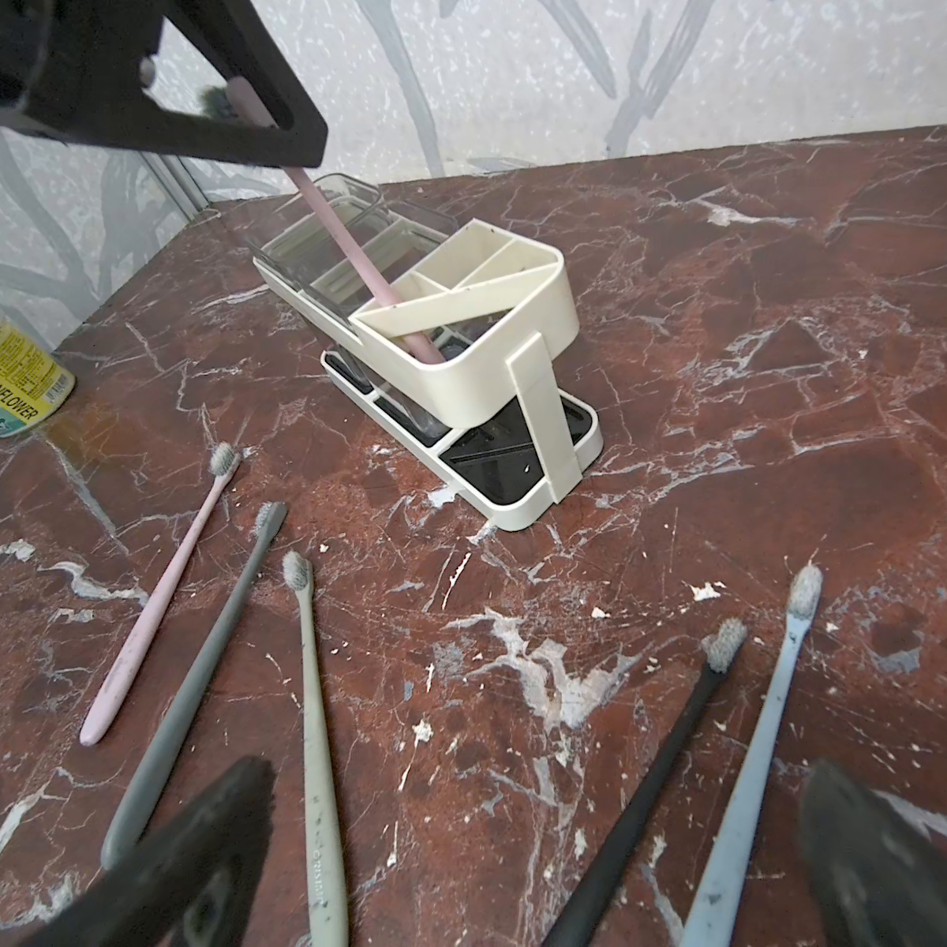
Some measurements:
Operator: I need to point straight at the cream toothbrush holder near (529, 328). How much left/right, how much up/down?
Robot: Left by 0.2 centimetres, up by 3.9 centimetres.
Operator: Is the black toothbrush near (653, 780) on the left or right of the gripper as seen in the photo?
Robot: Right.
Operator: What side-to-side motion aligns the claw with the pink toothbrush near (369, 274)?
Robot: Left by 7.3 centimetres.
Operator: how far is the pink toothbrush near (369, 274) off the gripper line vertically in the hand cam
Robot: Up by 5.7 centimetres.
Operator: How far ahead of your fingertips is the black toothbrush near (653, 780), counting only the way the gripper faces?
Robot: 7.4 centimetres.
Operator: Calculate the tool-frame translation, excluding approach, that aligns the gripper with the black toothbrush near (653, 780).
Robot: Right by 4.7 centimetres, down by 10.3 centimetres.
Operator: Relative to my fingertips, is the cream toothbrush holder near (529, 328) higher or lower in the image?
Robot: Higher.
